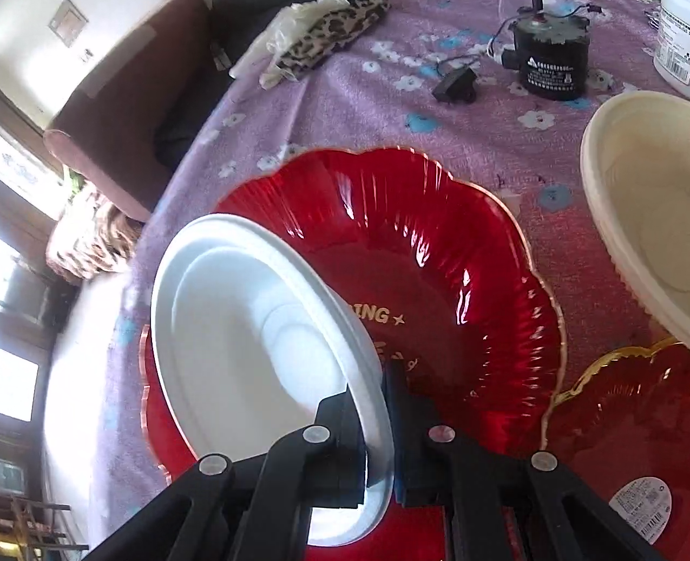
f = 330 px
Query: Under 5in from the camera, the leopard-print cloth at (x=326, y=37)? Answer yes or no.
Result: no
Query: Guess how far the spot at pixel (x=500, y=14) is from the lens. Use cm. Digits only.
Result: 25.1
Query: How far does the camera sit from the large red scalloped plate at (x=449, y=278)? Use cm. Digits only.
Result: 14.9
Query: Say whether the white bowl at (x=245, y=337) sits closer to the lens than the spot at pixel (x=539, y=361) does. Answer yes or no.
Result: no
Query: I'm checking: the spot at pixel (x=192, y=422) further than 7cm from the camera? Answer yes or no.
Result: yes
